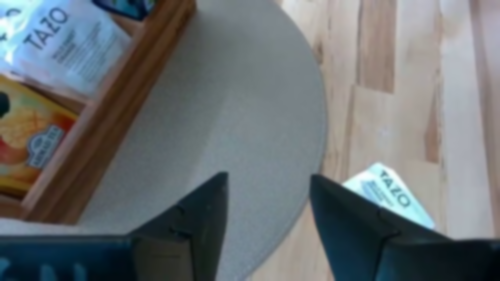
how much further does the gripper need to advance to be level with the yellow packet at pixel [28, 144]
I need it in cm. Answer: 6.3
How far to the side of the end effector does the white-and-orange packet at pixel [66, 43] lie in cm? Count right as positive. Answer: -14.0
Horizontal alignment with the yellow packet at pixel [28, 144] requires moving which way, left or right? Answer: left
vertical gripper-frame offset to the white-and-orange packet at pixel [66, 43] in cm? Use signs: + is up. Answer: 6.1
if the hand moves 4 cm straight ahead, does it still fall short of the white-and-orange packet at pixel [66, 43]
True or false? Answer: True.
